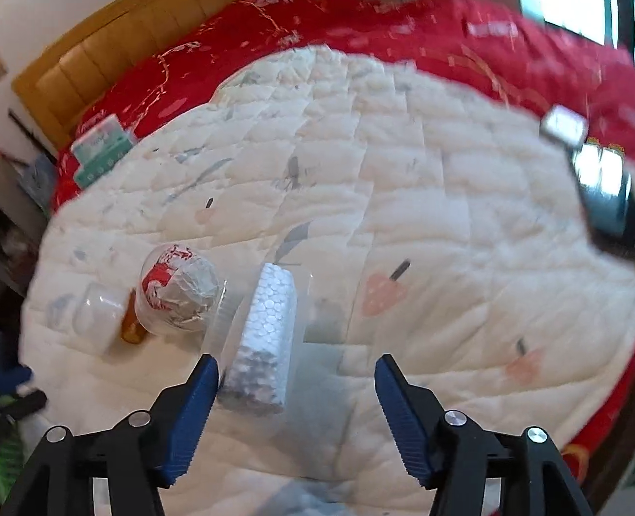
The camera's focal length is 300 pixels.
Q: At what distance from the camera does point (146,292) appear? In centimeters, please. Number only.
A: 16.9
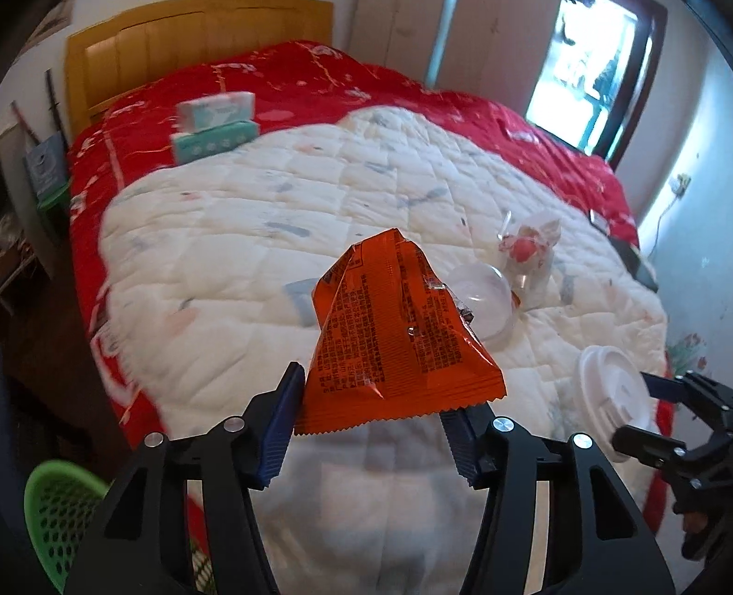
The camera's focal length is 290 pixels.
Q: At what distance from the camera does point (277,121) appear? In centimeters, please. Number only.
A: 52.3
